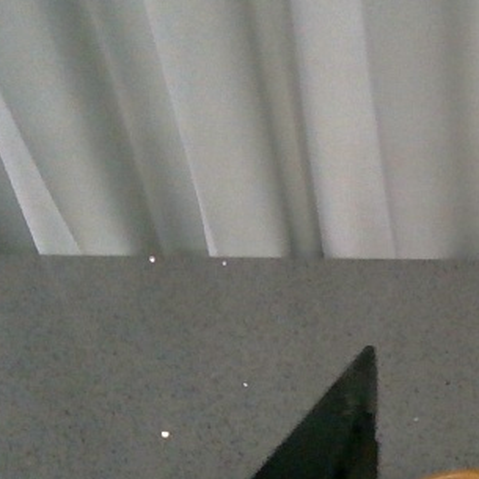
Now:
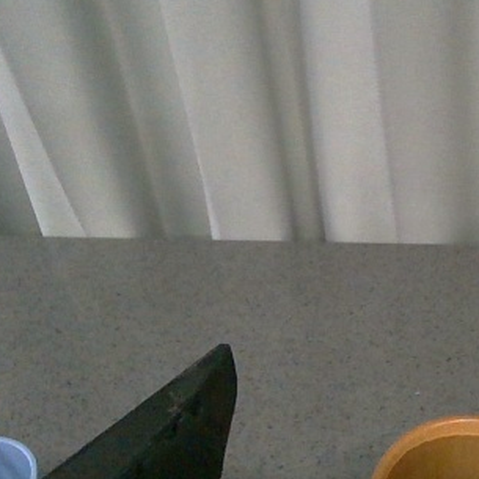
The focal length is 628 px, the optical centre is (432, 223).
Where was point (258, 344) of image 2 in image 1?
[256, 368]
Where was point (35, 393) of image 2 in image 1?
[32, 422]
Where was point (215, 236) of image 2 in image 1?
[212, 253]
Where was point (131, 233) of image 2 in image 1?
[127, 250]
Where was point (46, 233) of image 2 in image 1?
[42, 251]
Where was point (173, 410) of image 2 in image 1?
on the gripper
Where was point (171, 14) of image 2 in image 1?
[162, 35]
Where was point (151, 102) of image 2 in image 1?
[144, 119]
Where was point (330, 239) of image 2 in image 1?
[328, 255]
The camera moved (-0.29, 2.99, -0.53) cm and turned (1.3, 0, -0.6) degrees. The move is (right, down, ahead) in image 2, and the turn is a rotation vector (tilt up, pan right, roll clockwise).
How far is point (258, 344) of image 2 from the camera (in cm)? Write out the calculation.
Same point in image 1: (256, 368)
Lens distortion: small
Corrected for the turn = (256, 368) rotated by (-1.3, 0, 0.6) degrees = (253, 381)
Parallax in y = 381 - 344 = 37 px
Pixels from centre = 381 - 223 = 158 px
Depth = (focal length * move down - pixels from centre * move ahead) / parallax = (628 * 2.99 - 158 * (-0.53)) / 37 = (1877.72 - (-83.74)) / 37 = 1961.46 / 37 = 53.0 cm
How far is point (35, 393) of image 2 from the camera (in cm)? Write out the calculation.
Same point in image 1: (32, 422)
Lens distortion: too large to triangulate
Depth ≈ 48.6 cm
